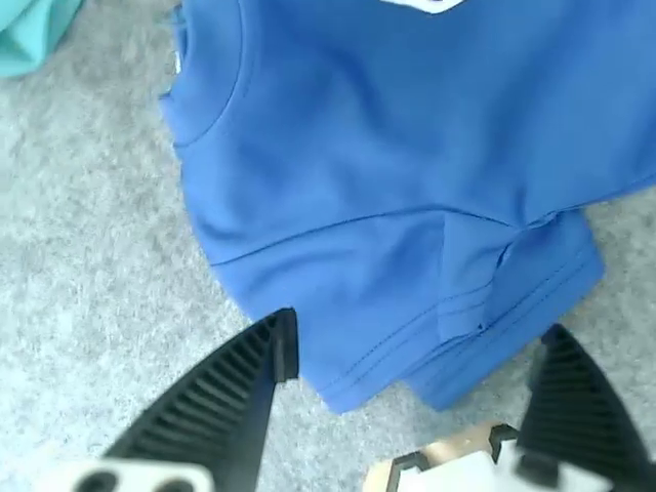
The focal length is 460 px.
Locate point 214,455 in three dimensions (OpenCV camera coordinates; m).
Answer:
(-0.020, 0.038, 0.084)

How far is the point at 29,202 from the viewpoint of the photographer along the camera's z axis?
22.2 cm

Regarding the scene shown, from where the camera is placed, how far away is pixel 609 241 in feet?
0.693

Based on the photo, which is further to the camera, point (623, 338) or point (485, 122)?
point (623, 338)

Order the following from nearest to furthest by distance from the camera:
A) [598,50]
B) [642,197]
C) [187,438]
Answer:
[187,438] → [598,50] → [642,197]

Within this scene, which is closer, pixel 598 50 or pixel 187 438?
pixel 187 438

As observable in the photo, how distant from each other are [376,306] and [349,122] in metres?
0.082

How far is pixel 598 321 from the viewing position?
8.75 inches

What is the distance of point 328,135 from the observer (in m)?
0.190

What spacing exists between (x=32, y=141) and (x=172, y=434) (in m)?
0.186

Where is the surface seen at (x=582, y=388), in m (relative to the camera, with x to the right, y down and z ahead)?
(0.054, 0.030, 0.097)

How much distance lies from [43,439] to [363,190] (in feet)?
0.748

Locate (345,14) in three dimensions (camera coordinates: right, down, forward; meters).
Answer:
(0.008, -0.089, 0.178)

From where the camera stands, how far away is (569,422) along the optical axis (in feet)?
0.296

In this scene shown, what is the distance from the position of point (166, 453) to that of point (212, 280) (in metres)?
0.150

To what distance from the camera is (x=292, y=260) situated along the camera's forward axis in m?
0.206

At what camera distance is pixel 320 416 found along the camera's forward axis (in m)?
0.242

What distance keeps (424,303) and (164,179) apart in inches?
5.20

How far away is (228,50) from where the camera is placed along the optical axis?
0.579 ft

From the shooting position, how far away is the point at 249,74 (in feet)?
0.587

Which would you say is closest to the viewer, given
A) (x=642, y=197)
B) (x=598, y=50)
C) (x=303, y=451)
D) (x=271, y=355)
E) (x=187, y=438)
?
(x=187, y=438)

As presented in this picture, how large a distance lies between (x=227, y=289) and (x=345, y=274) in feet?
0.193
